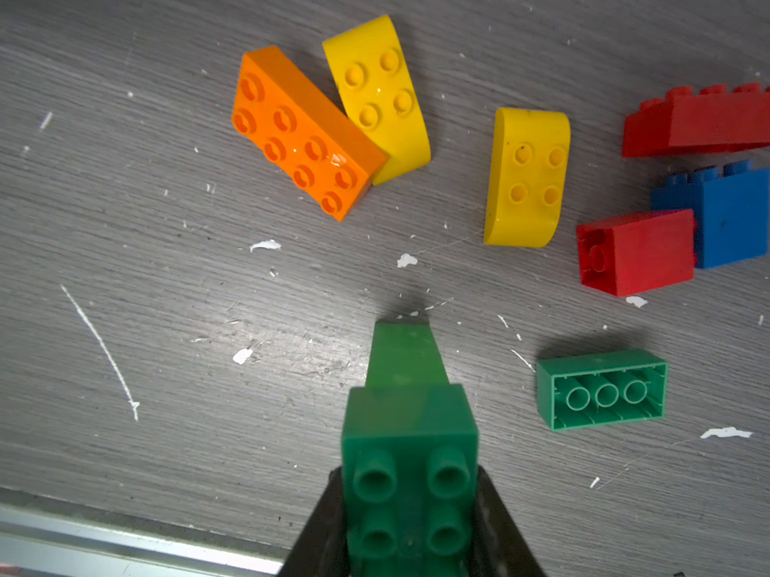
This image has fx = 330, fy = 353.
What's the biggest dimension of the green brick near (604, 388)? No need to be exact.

7 cm

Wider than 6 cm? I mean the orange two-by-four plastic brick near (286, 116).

no

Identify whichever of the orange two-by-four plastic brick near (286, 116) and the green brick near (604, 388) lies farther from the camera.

the green brick

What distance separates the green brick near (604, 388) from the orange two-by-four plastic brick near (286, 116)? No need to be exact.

20 cm

